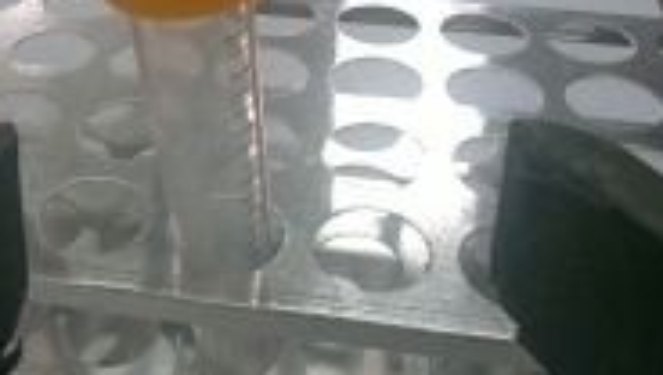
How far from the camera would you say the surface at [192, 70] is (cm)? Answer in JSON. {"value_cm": 10}
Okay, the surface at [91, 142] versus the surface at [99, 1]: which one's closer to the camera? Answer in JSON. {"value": "surface at [91, 142]"}
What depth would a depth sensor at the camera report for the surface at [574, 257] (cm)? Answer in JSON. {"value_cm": 9}
